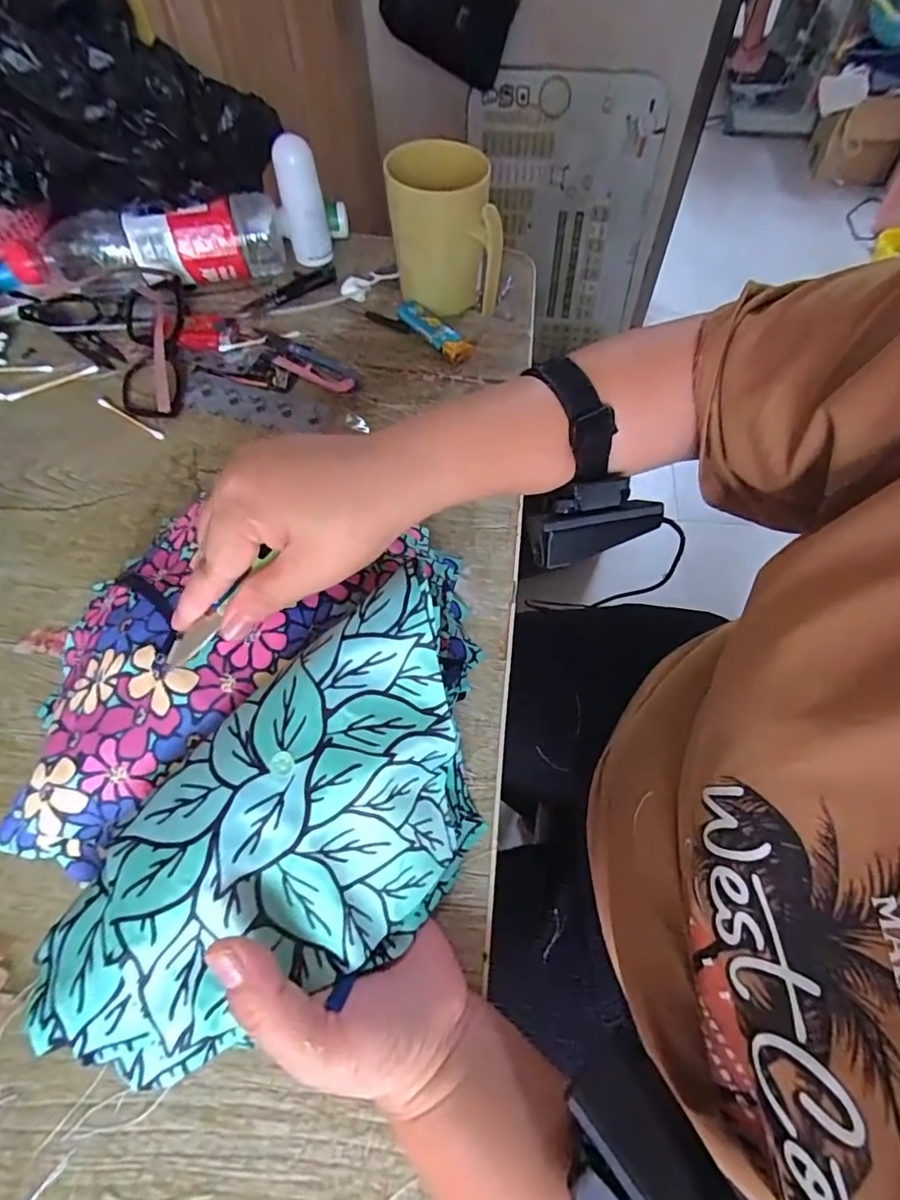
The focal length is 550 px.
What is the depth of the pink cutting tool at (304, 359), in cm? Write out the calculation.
Opposite edges: (263, 341), (356, 388)
Physical size across the view: about 8.9 cm
Size in pixels = sqrt((356 - 263)^2 + (388 - 341)^2) = 104 px
Depth = focal length * physical size / size in pixels = 550 * 8.9 / 104 = 47.1 cm
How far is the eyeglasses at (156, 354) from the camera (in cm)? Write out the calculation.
Opposite edges: (161, 281), (150, 418)
Physical size across the view: about 11.3 cm
Size in pixels = sqrt((161 - 150)^2 + (418 - 281)^2) = 137 px
Depth = focal length * physical size / size in pixels = 550 * 11.3 / 137 = 45.4 cm
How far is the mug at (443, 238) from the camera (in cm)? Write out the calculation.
Opposite edges: (436, 138), (457, 315)
Physical size across the view: about 15.3 cm
Size in pixels = sqrt((457 - 436)^2 + (315 - 138)^2) = 178 px
Depth = focal length * physical size / size in pixels = 550 * 15.3 / 178 = 47.3 cm
